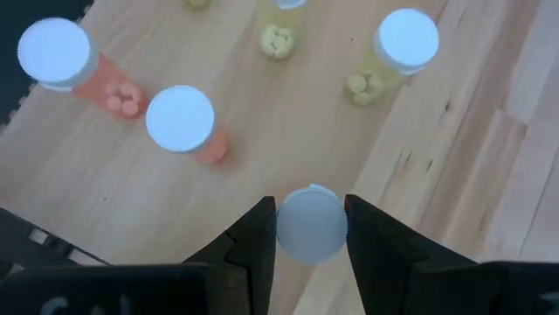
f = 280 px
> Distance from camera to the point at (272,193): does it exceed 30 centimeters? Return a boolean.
False
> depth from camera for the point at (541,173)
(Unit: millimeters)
It's 337 millimeters away.
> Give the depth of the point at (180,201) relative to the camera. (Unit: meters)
I'd estimate 0.162 meters.
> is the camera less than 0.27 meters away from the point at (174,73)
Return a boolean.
True
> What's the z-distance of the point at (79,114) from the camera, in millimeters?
Close to 165 millimeters.
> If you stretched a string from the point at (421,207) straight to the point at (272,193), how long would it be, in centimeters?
They're about 23.0 centimeters apart.
